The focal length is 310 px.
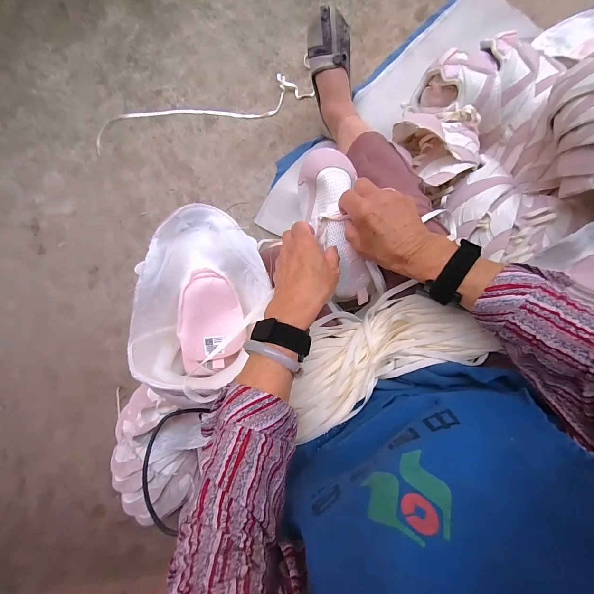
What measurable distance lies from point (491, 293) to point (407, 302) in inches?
5.22

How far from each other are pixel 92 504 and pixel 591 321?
123.0 cm

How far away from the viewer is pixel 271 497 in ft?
0.883

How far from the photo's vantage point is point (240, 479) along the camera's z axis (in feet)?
0.787

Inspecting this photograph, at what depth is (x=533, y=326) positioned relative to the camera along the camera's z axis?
25.9cm

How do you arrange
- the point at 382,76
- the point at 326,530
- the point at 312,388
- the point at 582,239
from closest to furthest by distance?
1. the point at 326,530
2. the point at 312,388
3. the point at 582,239
4. the point at 382,76

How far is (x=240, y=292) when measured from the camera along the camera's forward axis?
1.362 ft

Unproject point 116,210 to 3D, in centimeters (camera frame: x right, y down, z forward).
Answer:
(-50.6, -24.2, 85.8)

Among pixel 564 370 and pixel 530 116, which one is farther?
pixel 530 116

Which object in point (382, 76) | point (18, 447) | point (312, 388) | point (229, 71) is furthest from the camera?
point (18, 447)

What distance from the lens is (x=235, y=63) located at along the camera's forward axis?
2.633ft

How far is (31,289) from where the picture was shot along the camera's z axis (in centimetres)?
89.0

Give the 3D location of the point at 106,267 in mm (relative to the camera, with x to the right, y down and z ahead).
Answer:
(-536, -83, 860)

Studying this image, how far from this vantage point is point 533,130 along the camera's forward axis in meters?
0.566

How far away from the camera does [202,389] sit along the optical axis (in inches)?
14.05

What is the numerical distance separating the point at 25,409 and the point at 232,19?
1.231 m

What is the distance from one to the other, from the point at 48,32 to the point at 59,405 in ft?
3.516

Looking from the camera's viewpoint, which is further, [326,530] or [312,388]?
[312,388]

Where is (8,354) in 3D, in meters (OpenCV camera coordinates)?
(-0.885, 0.177, 0.941)

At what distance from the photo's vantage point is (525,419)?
26.7 centimetres

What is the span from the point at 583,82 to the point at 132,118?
98.3 centimetres

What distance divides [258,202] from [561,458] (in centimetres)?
74.6

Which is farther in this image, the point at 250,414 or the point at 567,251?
the point at 567,251
